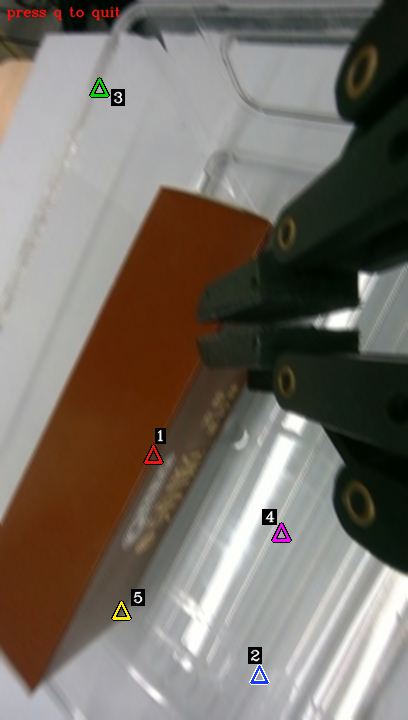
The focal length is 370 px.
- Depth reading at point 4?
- Point 4 is at a depth of 159 mm.
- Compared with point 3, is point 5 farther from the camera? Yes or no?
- no
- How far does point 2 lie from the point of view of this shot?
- The z-distance from the camera to point 2 is 156 mm.
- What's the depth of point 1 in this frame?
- The range from the camera to point 1 is 125 mm.
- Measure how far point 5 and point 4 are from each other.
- The vector from point 5 to point 4 has a length of 91 mm.
